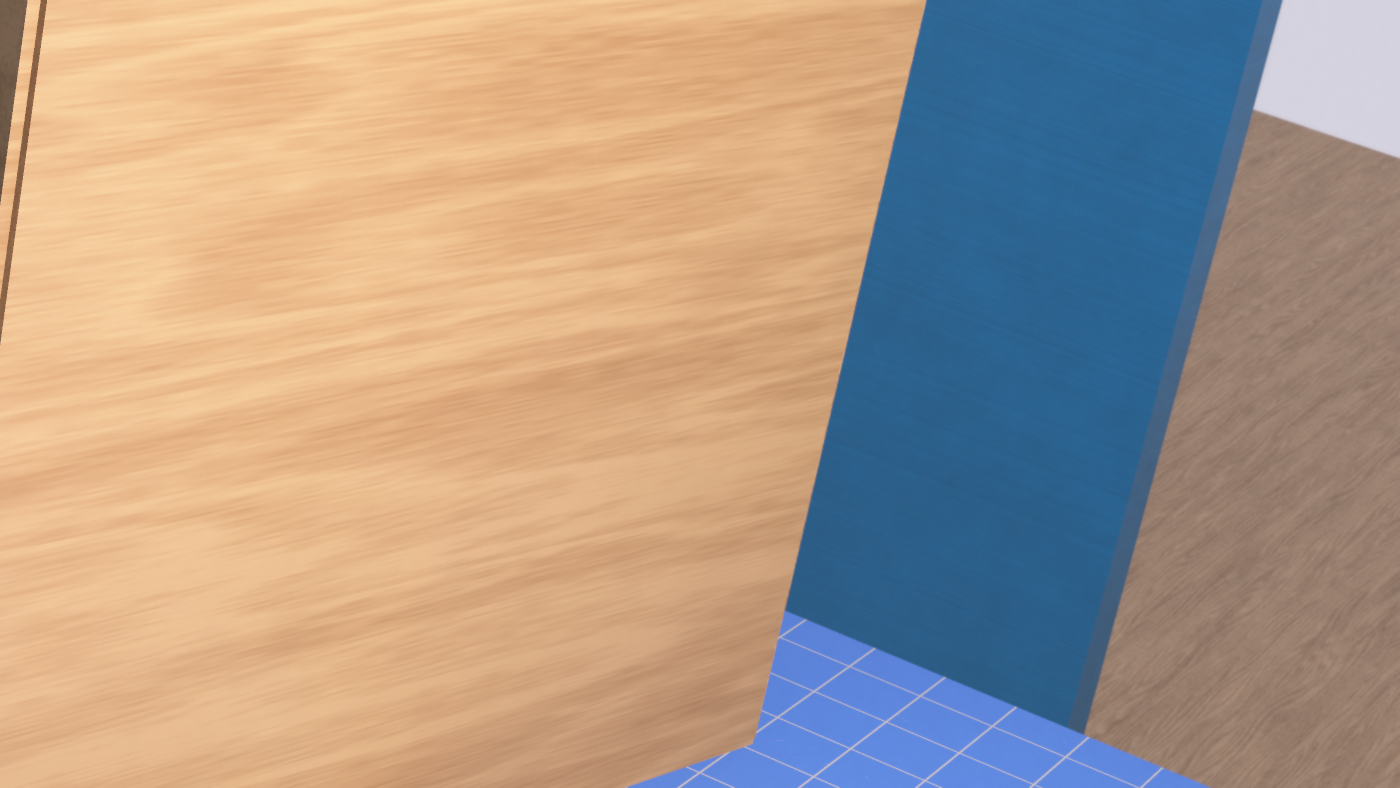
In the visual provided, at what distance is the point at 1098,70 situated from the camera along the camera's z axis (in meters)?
2.747

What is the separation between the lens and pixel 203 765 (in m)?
1.472

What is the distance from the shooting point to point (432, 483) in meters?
1.509

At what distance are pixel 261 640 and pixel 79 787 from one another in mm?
99

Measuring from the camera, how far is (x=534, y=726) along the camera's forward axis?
1.635 metres

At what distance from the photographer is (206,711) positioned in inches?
57.46

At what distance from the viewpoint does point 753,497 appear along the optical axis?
169.3 cm

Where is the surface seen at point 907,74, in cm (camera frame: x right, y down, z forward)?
(9.7, -14.9, 164.8)

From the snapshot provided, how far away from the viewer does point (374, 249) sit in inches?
56.03

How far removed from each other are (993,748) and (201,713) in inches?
20.37

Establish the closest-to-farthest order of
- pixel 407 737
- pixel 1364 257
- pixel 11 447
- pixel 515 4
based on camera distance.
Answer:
1. pixel 11 447
2. pixel 515 4
3. pixel 407 737
4. pixel 1364 257

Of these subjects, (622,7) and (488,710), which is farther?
(488,710)

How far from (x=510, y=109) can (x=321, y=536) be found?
19.4 cm

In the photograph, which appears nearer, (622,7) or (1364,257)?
(622,7)

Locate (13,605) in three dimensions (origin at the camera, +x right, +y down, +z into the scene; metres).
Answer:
(-0.262, 0.081, 1.352)

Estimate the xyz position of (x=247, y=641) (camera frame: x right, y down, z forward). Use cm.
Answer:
(-18.7, 10.2, 146.1)

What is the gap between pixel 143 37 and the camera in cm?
128.5

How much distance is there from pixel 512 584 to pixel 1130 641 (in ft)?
8.109

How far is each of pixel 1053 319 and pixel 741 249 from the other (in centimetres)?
123.8

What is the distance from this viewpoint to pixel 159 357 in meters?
1.357

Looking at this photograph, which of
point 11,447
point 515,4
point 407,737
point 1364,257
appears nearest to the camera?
point 11,447

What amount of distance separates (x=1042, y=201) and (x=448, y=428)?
4.454ft
